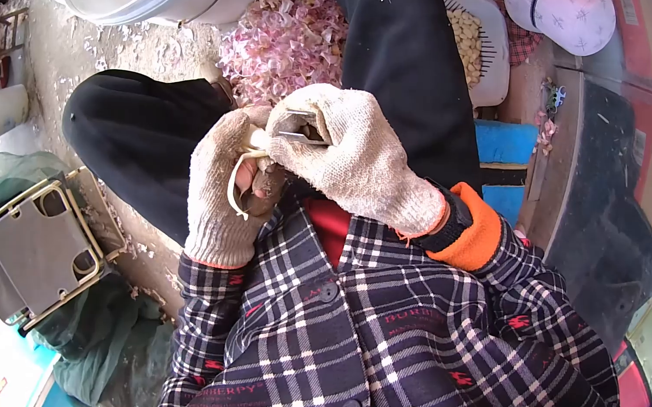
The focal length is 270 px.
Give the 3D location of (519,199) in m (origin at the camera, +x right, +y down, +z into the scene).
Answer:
(0.427, -0.004, 0.474)

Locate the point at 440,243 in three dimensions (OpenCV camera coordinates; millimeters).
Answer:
(93, 33, 203)

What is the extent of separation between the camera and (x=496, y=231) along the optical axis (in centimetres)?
19.4

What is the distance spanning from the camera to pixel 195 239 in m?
0.207

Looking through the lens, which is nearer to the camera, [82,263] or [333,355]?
[333,355]

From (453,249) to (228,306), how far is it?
0.686 feet

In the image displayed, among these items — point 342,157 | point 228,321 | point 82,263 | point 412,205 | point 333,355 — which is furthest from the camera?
point 82,263

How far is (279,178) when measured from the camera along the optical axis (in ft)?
0.708

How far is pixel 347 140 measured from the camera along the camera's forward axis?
0.528 feet

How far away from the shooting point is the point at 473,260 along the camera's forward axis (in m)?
0.197

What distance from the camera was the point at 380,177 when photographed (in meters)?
0.168

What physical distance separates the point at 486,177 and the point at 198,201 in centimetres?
51.1

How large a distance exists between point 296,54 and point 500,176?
47.2cm

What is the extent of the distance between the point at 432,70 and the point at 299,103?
14.8 cm

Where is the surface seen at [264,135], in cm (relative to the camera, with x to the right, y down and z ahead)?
(-4.5, -5.0, 18.8)

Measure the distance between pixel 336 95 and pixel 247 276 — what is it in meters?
0.186

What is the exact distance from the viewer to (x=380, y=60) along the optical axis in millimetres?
240

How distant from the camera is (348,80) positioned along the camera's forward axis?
0.286 metres

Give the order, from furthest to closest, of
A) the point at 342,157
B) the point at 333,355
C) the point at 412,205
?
the point at 412,205 > the point at 342,157 > the point at 333,355

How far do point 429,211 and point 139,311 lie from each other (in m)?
1.664

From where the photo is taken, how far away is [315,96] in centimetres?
15.8

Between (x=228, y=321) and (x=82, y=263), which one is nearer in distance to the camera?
(x=228, y=321)
